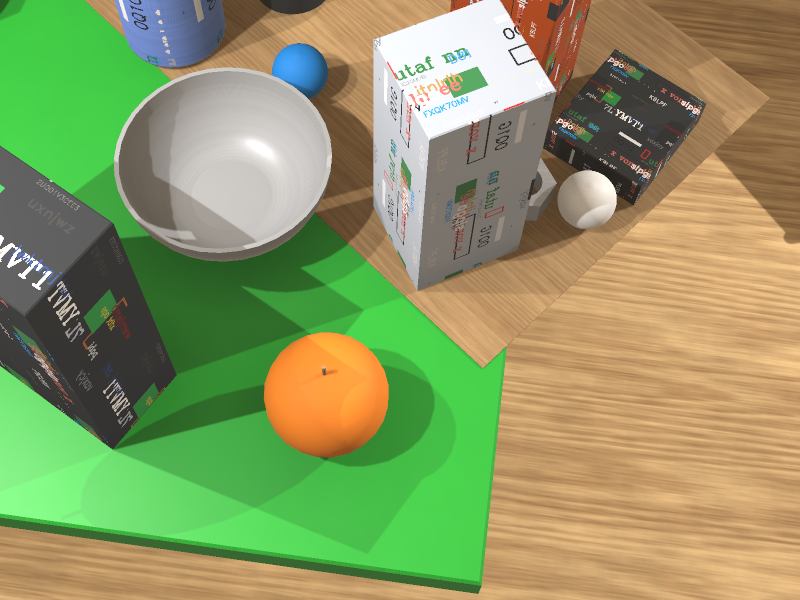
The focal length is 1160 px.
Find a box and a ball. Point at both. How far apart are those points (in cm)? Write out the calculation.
Box: pixel (624, 125), depth ≈ 81.1 cm
Ball: pixel (301, 68), depth ≈ 81.2 cm
Offset across the image ≈ 22.8 cm
Depth offset = 81.2 − 81.1 = 0.1 cm
Total distance = √(offset across the image² + depth offset²) = √(22.8² + 0.1²) = 22.8 cm
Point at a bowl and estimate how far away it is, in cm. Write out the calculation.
Pixel: (223, 163)
Edge pixels: (114, 157), (330, 170)
Size in pixels = √((330 − 114)² + (170 − 157)²) = 216 px
Real size ≈ 14.1 cm
Distance from the camera = focal length × real size ÷ size in pixels = 1160 × 14.1 ÷ 216 = 75.7 cm
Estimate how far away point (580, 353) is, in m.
1.599
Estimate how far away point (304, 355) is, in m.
0.689
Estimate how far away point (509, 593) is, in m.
1.459
